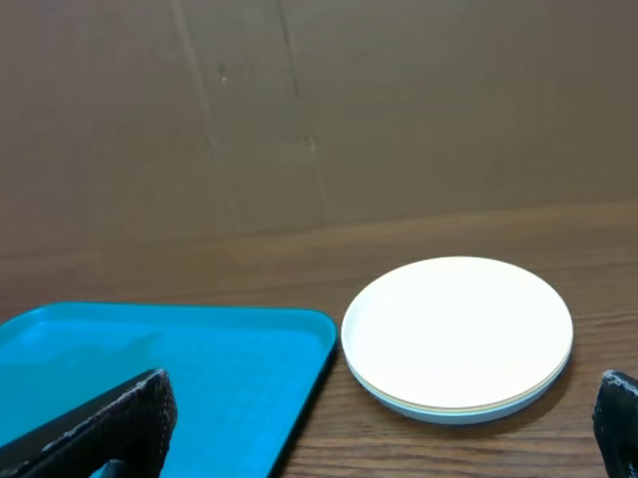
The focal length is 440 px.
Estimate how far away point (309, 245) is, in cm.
60.7
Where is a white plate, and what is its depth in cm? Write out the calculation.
Location: (457, 329)
Opposite edges: (342, 335), (572, 335)
Apparent size = 572 − 342 = 230 px
Real size ≈ 18.1 cm
Depth = focal length × real size ÷ apparent size = 440 × 18.1 ÷ 230 = 34.6 cm
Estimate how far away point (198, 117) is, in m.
0.619
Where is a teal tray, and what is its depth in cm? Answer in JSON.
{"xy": [243, 356], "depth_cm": 40.3}
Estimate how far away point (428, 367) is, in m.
0.344
